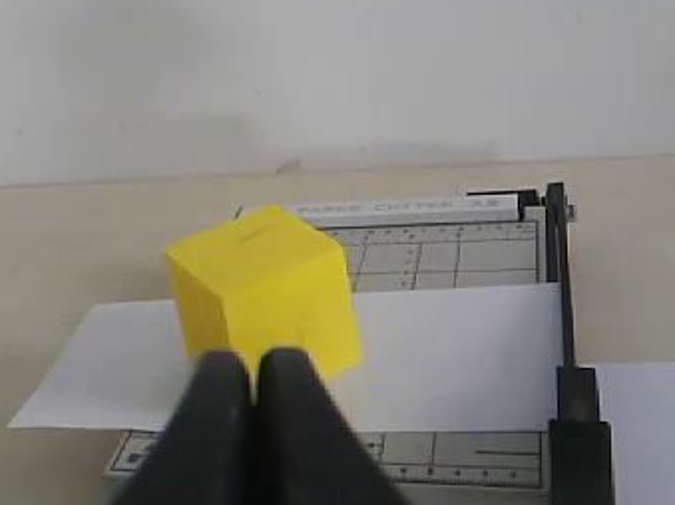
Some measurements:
Where in the image do you see a white paper, and how far from the camera (in inches)?
=> [460, 358], 17.8 inches
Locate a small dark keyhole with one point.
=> I don't see any small dark keyhole in this image.
Give a pixel on a yellow cube, and its distance along the optical axis in inches.
=> [261, 291], 16.2 inches
i need the depth for point [345, 333]
[inches]
=> Maybe 17.6 inches.
What's the depth of point [363, 321] in this frame, in inches?
=> Close to 19.2 inches.
